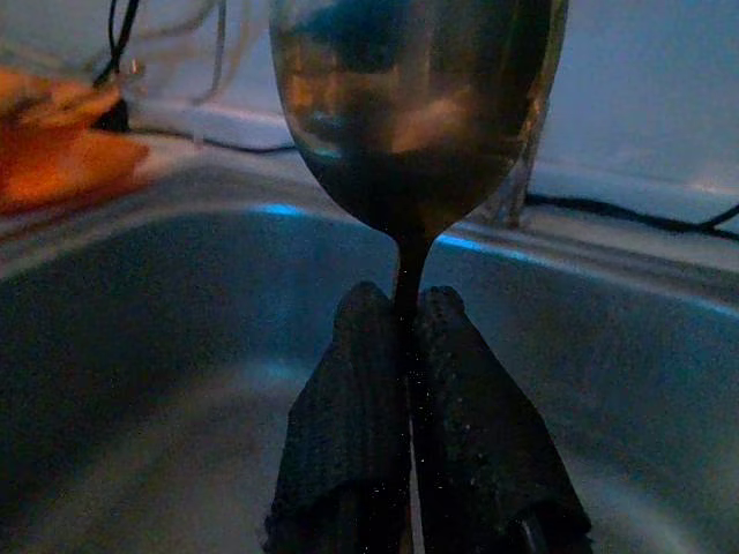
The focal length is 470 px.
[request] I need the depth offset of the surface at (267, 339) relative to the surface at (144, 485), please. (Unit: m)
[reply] Relative to the surface at (144, 485), the surface at (267, 339) is further back by 0.065 metres.
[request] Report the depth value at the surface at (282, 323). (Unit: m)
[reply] The camera is separated from the surface at (282, 323) by 0.375 metres.
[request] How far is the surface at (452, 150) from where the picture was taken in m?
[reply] The range from the camera to the surface at (452, 150) is 0.092 metres.
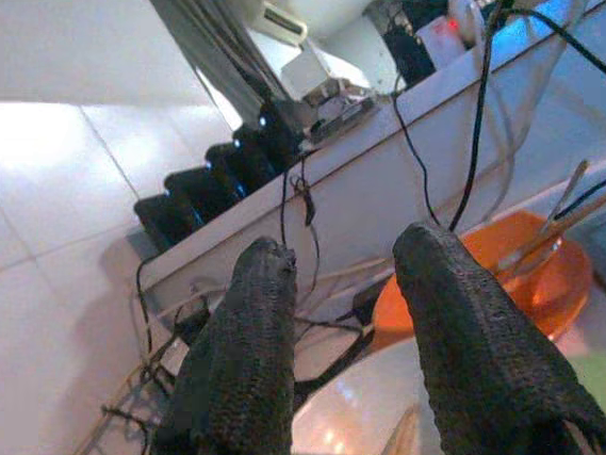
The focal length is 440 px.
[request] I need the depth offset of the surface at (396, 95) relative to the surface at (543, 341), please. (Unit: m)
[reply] Relative to the surface at (543, 341), the surface at (396, 95) is further back by 0.473 metres.
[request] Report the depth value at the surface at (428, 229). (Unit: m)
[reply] The camera is separated from the surface at (428, 229) by 0.095 metres.
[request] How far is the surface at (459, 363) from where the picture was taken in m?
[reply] The range from the camera to the surface at (459, 363) is 0.064 metres.
